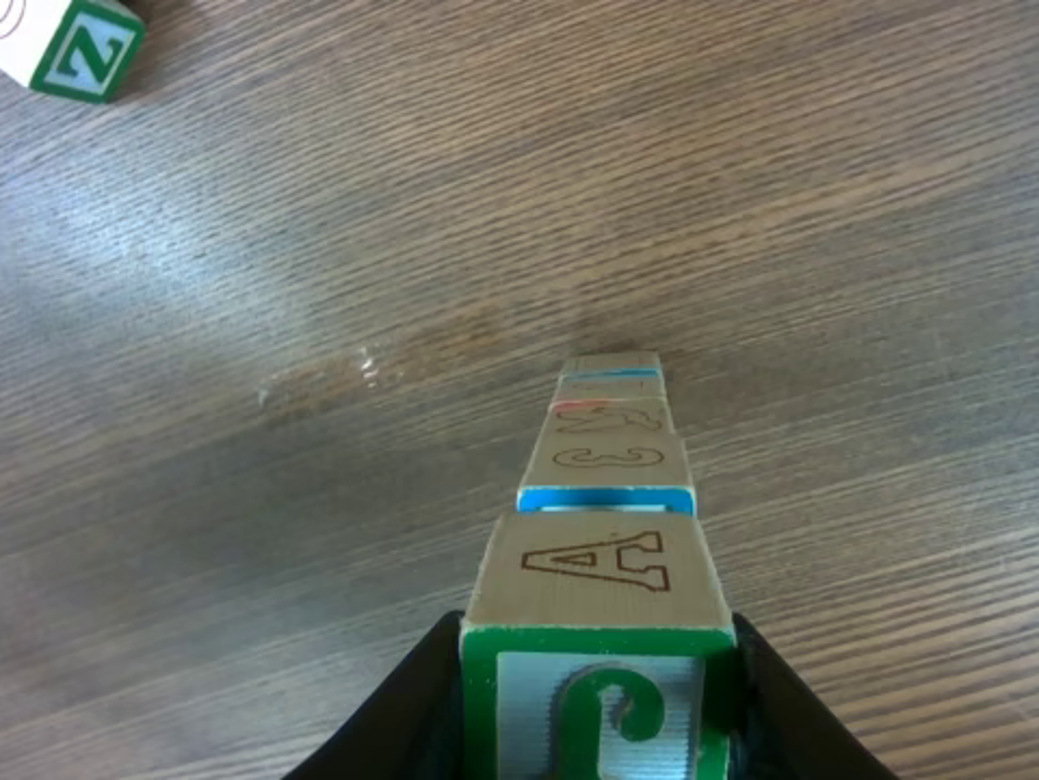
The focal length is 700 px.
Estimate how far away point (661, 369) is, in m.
0.21
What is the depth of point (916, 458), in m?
0.24
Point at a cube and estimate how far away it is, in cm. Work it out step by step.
Location: (611, 464)
Endpoints: (534, 454), (685, 456)
Apparent size = sqrt((685 - 534)**2 + (456 - 454)**2) = 151 px
Physical size ~ 2.8 cm
Depth = focal length * physical size / apparent size = 700 * 2.8 / 151 = 13.0 cm
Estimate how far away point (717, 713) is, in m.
0.08
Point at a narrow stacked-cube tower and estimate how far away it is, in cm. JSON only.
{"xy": [596, 638], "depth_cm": 7.5}
